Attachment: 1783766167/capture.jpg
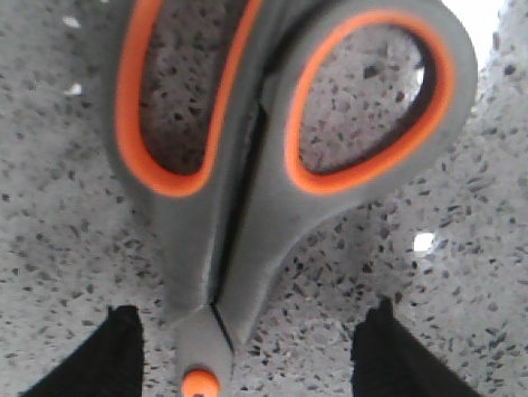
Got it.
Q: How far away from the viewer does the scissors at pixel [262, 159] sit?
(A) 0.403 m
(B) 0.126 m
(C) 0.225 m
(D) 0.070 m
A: B
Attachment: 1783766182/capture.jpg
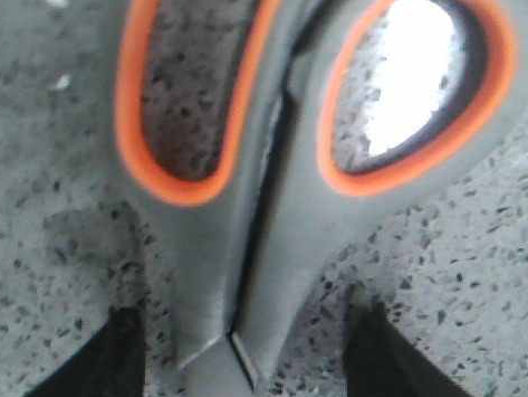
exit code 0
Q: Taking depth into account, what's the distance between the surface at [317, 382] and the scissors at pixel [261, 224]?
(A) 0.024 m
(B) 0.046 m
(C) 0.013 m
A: B
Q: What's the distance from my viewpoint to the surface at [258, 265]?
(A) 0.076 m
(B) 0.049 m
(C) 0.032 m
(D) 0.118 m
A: D
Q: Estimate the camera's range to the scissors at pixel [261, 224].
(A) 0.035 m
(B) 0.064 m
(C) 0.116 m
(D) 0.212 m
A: C
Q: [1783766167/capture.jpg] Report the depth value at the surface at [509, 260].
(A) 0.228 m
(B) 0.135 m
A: B
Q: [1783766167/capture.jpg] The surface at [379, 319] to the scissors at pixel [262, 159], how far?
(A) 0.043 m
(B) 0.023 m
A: A
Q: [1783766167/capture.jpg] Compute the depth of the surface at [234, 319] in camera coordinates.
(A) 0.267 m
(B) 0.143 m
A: B
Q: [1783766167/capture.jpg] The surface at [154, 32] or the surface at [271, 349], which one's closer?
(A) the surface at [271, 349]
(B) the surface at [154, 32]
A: B
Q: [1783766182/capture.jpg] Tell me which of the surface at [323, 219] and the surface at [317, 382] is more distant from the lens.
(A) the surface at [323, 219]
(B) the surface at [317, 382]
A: B
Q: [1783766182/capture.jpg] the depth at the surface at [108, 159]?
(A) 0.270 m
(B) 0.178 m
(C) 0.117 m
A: C
